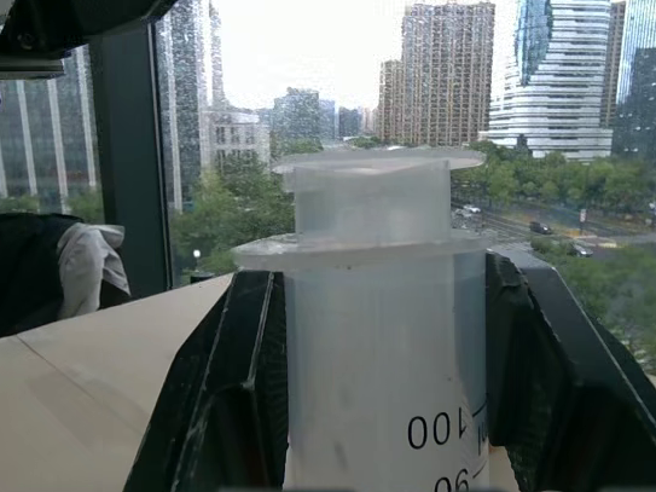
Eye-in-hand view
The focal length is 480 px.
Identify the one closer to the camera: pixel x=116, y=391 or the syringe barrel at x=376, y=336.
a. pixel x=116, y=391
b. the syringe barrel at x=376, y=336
b
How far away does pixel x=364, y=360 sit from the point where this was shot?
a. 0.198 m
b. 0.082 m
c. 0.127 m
b
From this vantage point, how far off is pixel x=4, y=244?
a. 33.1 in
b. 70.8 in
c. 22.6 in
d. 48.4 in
a
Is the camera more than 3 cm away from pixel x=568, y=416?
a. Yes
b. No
a
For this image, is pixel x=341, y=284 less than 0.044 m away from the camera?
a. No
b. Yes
a
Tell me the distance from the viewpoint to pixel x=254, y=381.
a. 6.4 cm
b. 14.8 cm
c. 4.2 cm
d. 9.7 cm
a
